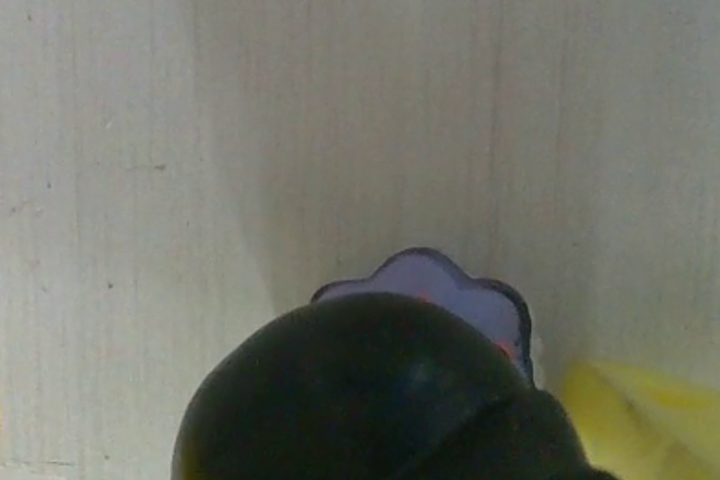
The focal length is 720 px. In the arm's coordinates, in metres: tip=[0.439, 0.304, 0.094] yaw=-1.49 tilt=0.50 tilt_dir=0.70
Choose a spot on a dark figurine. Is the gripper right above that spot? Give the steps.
Dark figurine: pixel (370, 433)
Going straight down, the gripper lands at: (276, 396)
Offset right in the picture: about 0.017 m
Offset up in the picture: about 0.011 m (measured in the arm's xy plane; from this camera angle, the point appears below the landing spot)
Picture right, in the arm's axes = (cos(yaw), sin(yaw)) = (cos(-1.49), sin(-1.49)) = (0.081, -0.997)
Picture up, in the arm's axes = (-sin(yaw), cos(yaw)) = (0.997, 0.081)
Move = offset right * picture right + offset up * picture up = 0.017 * (0.081, -0.997) + 0.011 * (0.997, 0.081) = (0.012, -0.016) m
Target = tip + move = (0.439, 0.304) + (0.012, -0.016) = (0.451, 0.288) m
Length of the move = sqrt(0.012^2 + (-0.016)^2) = 0.02000 m
Lined up (within 0.02 m)? 0.02000 >= 0.02, so no
